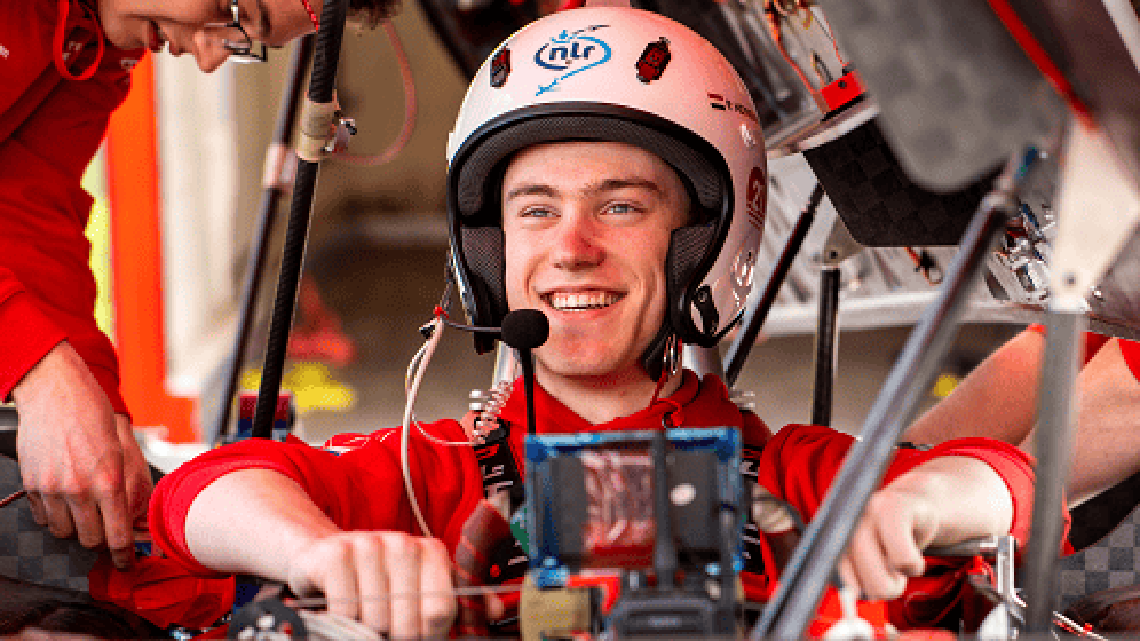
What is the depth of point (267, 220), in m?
3.692
